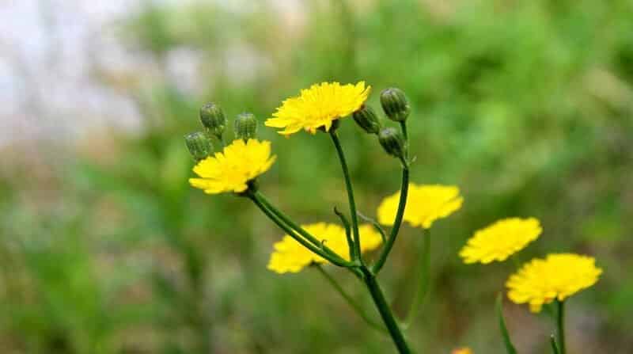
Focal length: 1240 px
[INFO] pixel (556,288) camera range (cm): 27.9
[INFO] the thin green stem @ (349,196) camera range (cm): 26.5
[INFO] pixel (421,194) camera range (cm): 30.8
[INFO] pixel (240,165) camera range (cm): 25.7
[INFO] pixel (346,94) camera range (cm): 26.4
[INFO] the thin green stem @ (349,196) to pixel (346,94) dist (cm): 2.2
